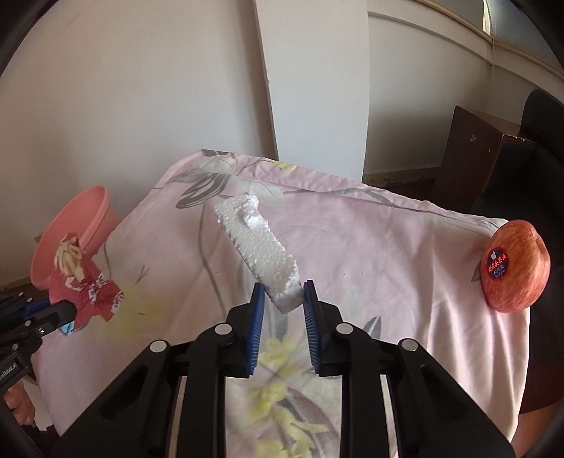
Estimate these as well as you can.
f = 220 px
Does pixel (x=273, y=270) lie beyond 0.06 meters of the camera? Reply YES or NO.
YES
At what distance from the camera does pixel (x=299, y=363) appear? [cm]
12.9 centimeters
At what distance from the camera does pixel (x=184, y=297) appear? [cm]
17.1 centimeters
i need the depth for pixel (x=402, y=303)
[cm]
14.7 centimeters
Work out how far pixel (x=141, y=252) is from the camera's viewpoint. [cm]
21.2 centimeters
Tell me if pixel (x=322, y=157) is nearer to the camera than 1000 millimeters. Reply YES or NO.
YES
